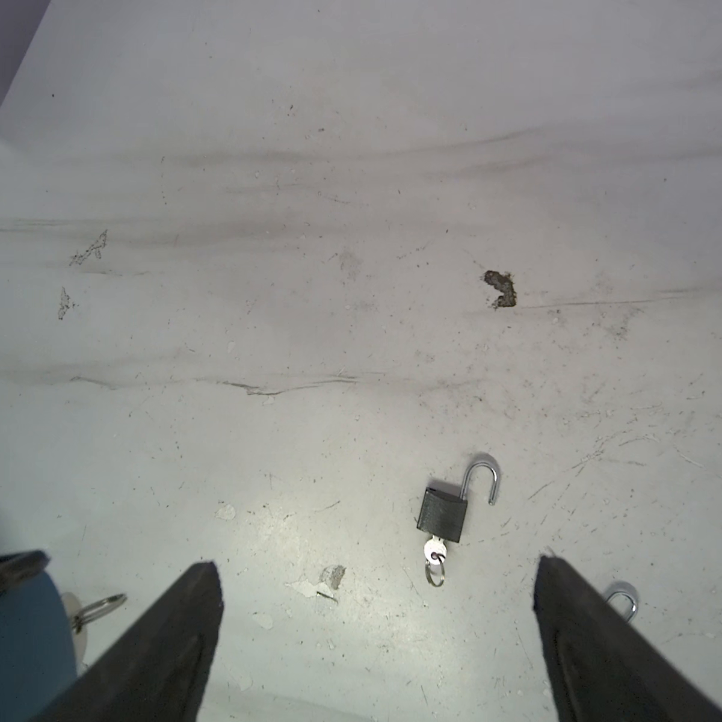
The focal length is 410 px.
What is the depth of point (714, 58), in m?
0.29
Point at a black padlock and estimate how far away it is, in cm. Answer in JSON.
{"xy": [441, 509], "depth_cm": 29.5}
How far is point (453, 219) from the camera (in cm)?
32.1
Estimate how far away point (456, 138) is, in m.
0.33
